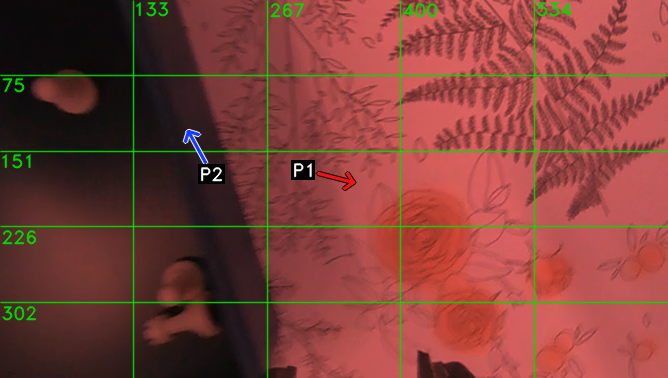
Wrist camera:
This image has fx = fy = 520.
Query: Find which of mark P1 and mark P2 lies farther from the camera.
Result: mark P1
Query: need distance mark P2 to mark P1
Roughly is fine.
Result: 0.07 metres
